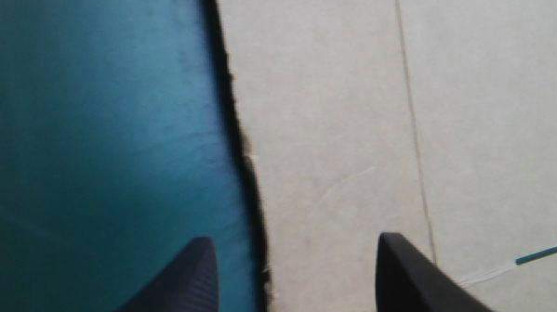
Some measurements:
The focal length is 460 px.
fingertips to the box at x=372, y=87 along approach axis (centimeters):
13.4
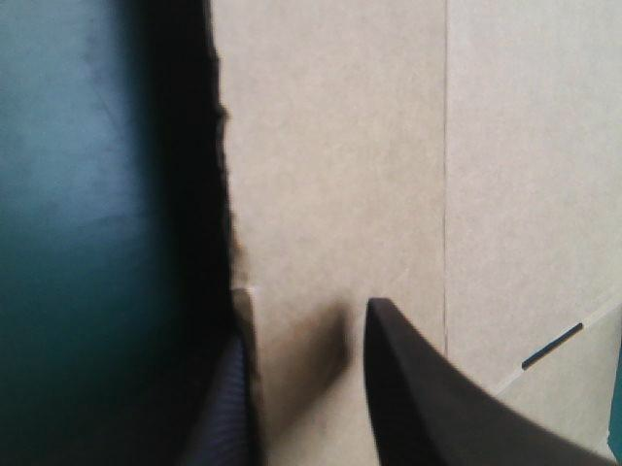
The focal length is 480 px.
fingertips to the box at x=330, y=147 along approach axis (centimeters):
2.1
